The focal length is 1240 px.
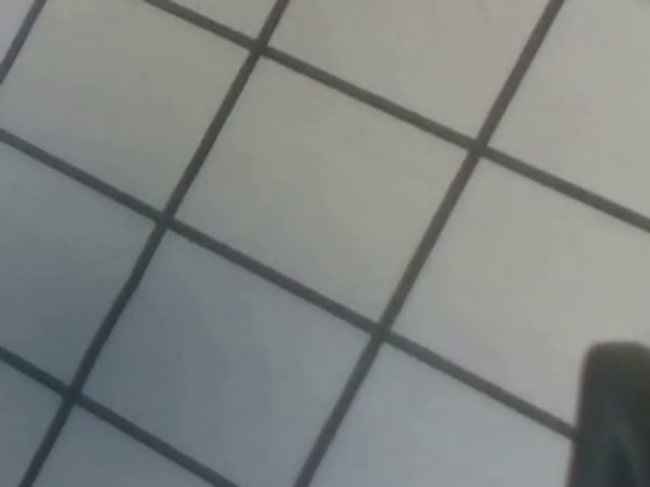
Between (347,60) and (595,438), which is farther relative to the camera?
(347,60)

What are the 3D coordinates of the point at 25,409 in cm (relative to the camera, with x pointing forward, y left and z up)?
(24.9, 6.0, -3.4)

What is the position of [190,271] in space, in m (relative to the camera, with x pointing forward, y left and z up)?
(0.246, 0.026, -0.006)

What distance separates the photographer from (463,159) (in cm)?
24.2

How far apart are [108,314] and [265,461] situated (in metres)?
0.04

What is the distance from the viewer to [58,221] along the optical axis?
0.827 feet

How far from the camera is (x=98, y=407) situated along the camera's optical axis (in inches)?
9.71

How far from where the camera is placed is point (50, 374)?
24.9 cm

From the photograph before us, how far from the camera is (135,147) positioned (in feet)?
0.83

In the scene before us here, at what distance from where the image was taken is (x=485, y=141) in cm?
24.2

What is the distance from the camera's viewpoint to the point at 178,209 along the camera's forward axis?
0.25m

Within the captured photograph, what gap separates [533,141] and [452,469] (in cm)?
6.3

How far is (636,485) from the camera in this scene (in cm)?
10.0

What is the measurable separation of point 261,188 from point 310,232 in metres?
0.01

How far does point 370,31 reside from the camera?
24.9cm

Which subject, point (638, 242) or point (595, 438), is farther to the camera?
point (638, 242)

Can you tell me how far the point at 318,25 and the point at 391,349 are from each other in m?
0.07

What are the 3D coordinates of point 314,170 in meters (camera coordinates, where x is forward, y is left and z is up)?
(0.245, 0.002, 0.014)

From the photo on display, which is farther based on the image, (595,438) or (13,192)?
(13,192)

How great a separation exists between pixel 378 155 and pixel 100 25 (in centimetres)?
6.5

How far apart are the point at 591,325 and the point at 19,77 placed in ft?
0.41
